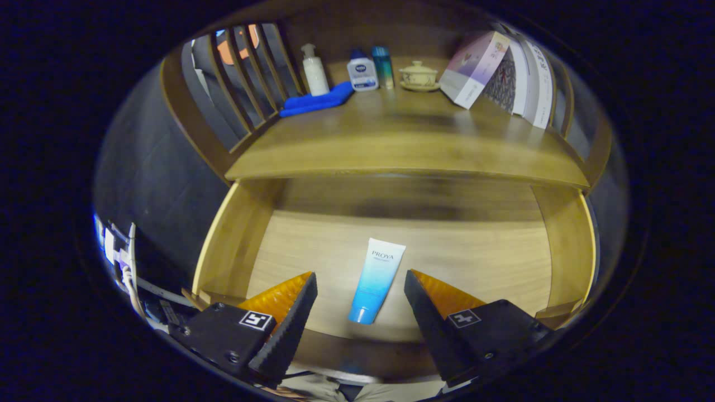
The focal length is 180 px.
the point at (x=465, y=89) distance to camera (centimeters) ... 18.5
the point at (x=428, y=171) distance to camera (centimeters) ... 14.6
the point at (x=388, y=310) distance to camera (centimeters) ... 18.5
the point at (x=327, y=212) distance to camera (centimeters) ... 28.7
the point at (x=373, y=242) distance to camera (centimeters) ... 23.3
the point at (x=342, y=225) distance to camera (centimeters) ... 26.8
